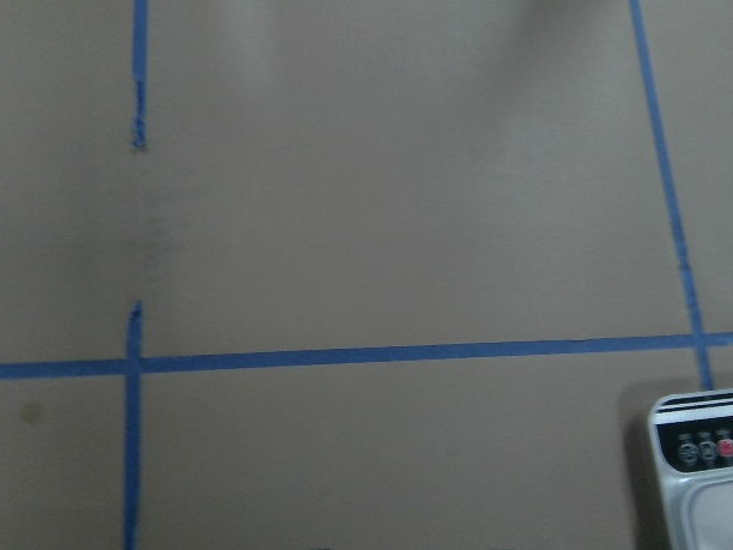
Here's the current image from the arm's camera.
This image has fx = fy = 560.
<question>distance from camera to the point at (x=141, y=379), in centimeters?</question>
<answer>35.8 cm.</answer>
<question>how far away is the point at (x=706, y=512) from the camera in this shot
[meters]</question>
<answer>0.352 m.</answer>
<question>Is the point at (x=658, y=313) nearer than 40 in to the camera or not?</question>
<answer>Yes.</answer>
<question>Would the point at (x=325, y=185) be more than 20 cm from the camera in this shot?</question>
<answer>Yes.</answer>
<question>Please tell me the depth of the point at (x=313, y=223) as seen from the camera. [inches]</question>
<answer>15.5 in.</answer>
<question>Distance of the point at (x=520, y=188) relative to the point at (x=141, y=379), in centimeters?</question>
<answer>29.8 cm.</answer>
